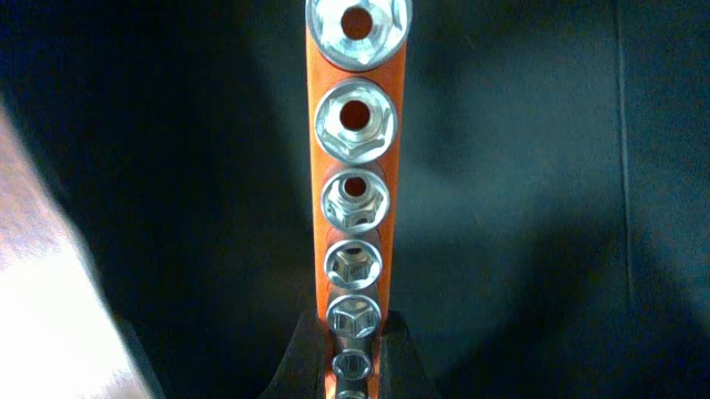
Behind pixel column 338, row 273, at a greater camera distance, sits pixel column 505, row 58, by 3 inches.
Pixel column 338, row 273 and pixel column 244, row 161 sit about 4 inches from each other.
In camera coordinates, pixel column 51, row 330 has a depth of 9 inches.
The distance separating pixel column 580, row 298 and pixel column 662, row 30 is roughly 5 inches.
